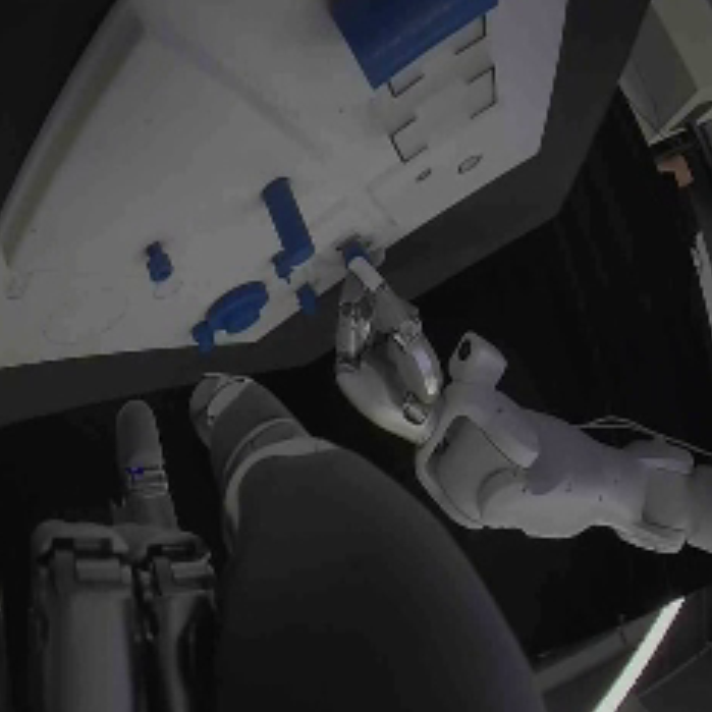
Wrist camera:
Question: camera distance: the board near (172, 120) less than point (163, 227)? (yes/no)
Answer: yes

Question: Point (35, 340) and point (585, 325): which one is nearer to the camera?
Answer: point (35, 340)

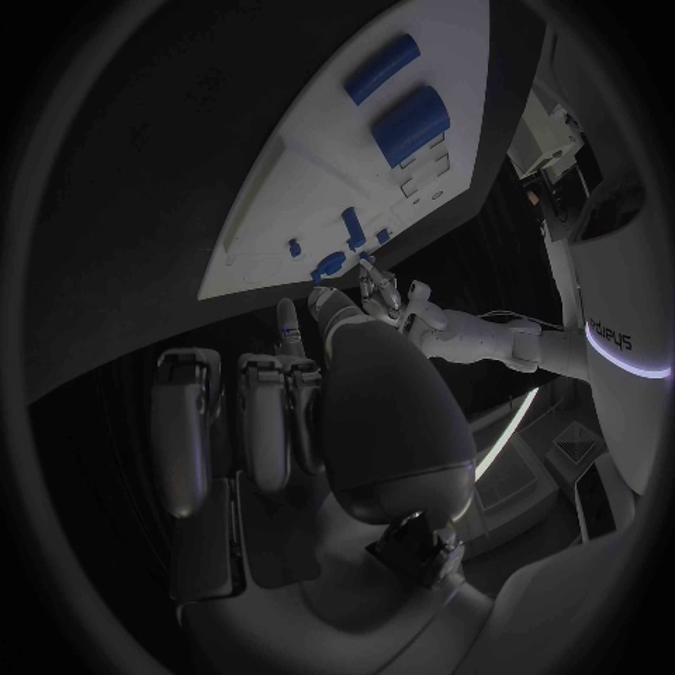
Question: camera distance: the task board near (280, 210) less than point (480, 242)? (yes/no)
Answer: yes

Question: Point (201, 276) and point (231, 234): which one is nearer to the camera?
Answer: point (231, 234)

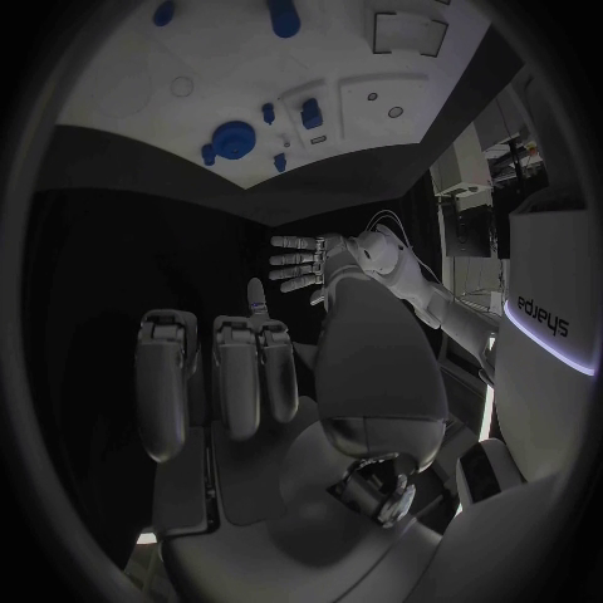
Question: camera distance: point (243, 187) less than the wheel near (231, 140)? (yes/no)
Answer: no

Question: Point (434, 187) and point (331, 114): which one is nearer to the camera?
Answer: point (331, 114)

